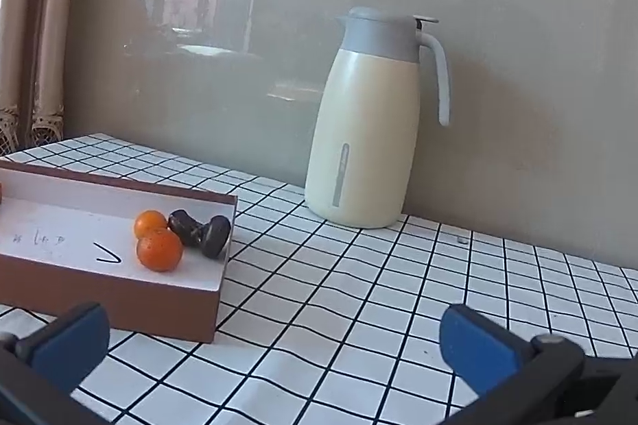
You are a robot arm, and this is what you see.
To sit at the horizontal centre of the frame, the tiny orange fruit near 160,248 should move right.
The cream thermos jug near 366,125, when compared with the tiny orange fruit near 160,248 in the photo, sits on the right.
